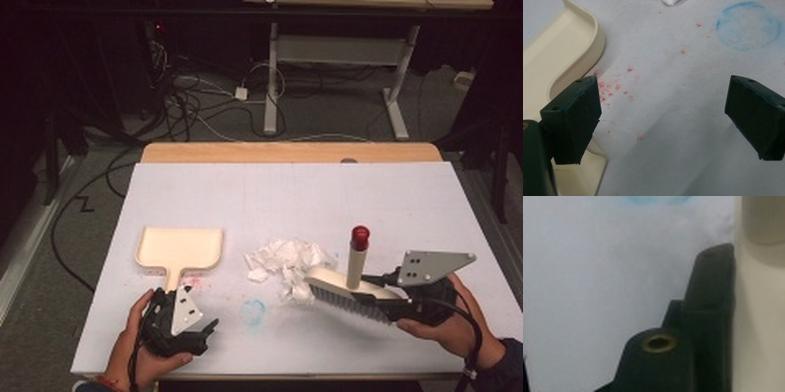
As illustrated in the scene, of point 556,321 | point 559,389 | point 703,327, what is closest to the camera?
point 703,327

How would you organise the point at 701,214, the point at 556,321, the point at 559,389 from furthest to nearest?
the point at 701,214, the point at 556,321, the point at 559,389

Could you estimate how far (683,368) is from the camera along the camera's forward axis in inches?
2.64

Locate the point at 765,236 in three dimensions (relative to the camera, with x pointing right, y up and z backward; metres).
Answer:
(0.027, 0.014, -0.097)

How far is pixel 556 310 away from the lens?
24.8 centimetres

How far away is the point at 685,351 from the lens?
71 mm

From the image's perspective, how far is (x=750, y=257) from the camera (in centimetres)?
9.7

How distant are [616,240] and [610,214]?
0.023m

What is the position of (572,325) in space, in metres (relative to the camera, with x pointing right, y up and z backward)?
(-0.042, -0.017, -0.241)

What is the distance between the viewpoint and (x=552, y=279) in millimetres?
259

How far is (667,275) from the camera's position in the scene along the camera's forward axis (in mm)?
248

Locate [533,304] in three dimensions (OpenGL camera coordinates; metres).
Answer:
(-0.065, -0.005, -0.252)

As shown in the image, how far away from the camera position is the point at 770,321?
0.085 meters

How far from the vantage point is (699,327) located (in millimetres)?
78

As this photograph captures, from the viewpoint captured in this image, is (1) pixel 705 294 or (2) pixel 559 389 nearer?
(1) pixel 705 294

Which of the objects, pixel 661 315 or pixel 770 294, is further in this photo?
pixel 661 315

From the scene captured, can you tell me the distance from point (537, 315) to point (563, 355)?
0.099 ft

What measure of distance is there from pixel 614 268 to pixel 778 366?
186 mm

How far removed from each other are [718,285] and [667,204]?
199 millimetres

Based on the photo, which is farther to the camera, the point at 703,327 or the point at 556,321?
the point at 556,321

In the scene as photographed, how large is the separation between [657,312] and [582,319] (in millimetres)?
41

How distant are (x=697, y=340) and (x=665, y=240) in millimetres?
188

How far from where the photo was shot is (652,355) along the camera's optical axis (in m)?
0.071
